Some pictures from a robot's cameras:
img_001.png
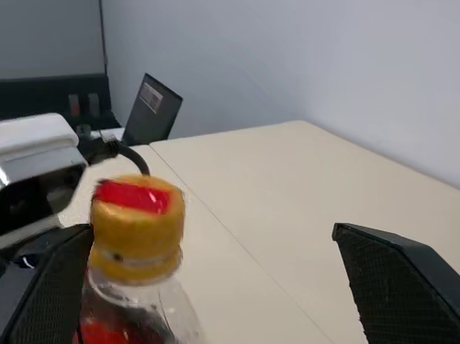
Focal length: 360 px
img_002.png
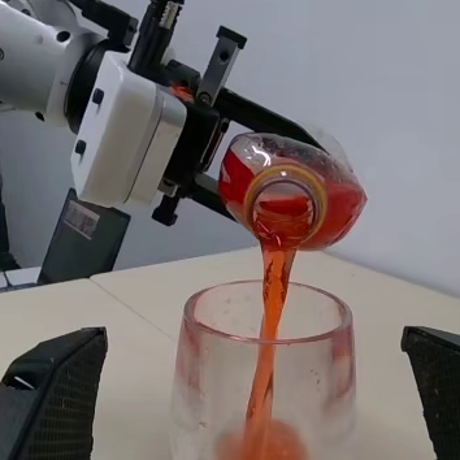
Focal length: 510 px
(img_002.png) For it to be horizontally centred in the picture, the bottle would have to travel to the left.
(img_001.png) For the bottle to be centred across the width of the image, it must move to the right.
